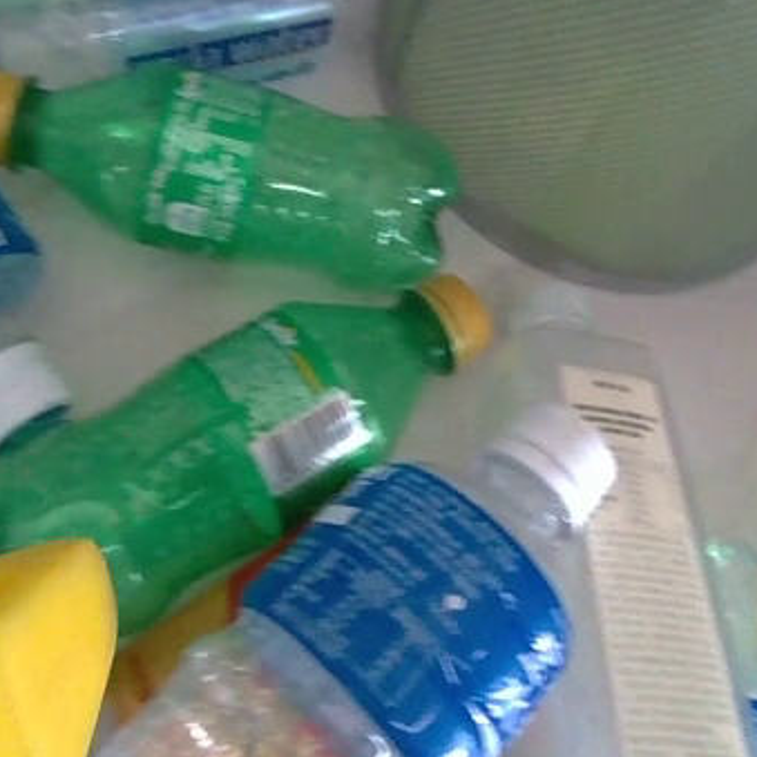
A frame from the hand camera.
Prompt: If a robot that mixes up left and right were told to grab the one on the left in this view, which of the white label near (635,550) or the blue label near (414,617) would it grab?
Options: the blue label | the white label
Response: the white label

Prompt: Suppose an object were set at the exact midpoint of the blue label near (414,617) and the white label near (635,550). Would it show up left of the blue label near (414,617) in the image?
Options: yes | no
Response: no

